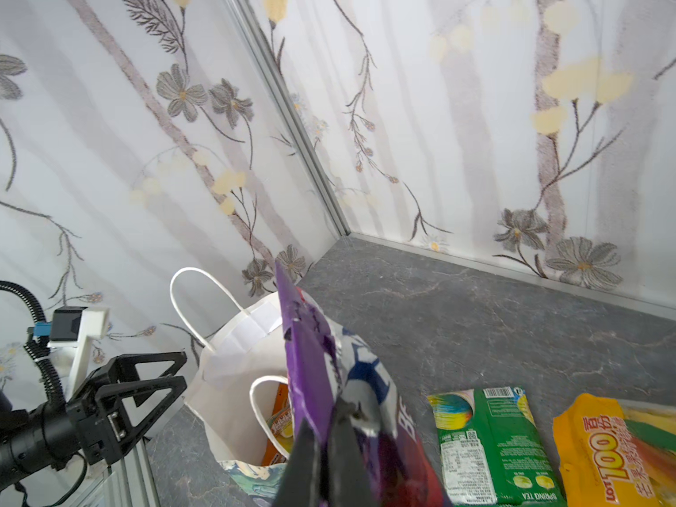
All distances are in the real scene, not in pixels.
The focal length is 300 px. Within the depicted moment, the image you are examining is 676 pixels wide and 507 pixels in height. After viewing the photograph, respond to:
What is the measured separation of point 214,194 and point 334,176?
1.069ft

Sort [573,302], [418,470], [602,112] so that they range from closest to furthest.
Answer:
[418,470], [602,112], [573,302]

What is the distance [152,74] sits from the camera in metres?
0.573

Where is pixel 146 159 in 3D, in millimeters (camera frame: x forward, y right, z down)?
(595, -396, -182)

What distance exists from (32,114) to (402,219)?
2.460 feet

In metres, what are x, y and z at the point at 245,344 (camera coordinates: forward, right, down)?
(0.427, -0.134, 0.122)

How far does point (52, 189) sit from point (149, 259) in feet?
0.652

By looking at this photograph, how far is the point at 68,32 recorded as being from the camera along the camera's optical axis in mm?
482

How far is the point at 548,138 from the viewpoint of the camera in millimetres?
452

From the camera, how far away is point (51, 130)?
492mm

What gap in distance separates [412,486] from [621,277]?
23.27 inches

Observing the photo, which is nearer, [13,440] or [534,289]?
[13,440]

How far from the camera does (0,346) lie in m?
0.505

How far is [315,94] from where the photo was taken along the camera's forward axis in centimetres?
68.7

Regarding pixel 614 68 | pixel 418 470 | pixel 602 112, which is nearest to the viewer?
pixel 418 470

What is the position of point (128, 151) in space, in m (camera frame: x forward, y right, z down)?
(0.573, -0.417, -0.190)

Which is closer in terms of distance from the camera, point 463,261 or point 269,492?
point 269,492

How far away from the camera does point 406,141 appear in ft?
2.017

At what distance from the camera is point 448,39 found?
17.78 inches

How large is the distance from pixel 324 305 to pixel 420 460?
644 mm

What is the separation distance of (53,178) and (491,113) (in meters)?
0.751

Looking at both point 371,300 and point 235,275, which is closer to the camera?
point 371,300

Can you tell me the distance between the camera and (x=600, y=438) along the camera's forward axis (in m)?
0.335
